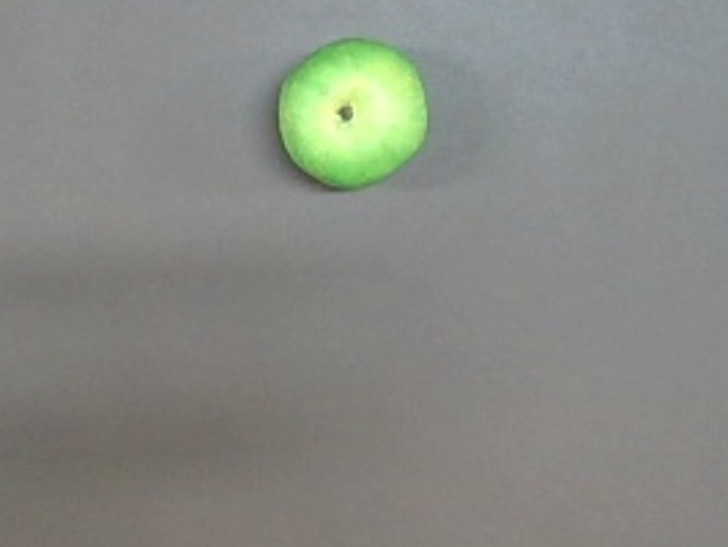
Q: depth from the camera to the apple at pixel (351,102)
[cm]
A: 53.2 cm
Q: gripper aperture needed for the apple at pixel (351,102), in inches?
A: 2.9 in
